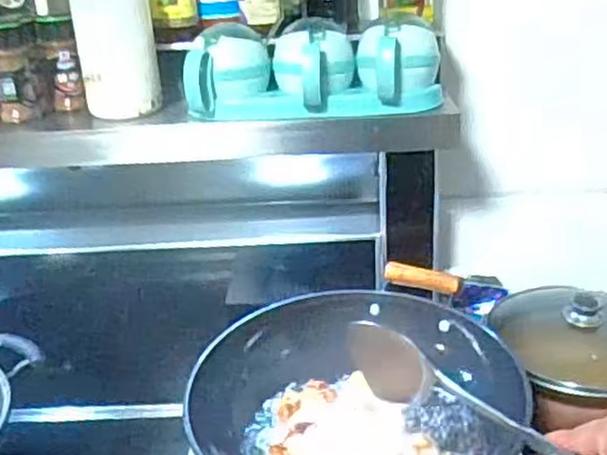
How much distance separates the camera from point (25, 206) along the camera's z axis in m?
1.200

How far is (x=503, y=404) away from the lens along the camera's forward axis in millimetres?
688

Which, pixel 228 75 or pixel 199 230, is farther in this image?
pixel 199 230

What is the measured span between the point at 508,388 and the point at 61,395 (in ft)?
2.353

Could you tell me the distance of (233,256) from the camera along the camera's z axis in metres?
1.064

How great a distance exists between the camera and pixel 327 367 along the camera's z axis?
2.721ft

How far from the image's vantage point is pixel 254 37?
2.457 ft

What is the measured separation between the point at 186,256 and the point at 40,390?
305 millimetres

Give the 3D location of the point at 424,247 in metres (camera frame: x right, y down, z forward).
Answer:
(0.157, 0.026, 0.923)

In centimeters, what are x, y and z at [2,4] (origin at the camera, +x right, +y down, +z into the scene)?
(-33.7, -25.0, 81.0)

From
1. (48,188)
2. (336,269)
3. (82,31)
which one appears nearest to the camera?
(82,31)

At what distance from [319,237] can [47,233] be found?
1.581ft

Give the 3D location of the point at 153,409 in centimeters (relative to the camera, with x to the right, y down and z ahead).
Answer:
(-22.5, 27.2, 106.9)

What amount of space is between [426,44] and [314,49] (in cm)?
12.4

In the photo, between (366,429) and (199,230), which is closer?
(366,429)

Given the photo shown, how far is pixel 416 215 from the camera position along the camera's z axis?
914mm

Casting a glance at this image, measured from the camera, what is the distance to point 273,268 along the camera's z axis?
3.522ft

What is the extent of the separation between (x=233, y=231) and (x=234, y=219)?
2.1cm

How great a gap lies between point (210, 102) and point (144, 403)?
0.553 m

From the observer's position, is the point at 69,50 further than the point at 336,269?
No

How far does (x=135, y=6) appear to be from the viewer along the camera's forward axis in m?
0.733

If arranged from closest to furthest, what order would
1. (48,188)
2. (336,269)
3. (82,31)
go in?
(82,31), (336,269), (48,188)

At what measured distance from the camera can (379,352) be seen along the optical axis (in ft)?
2.430
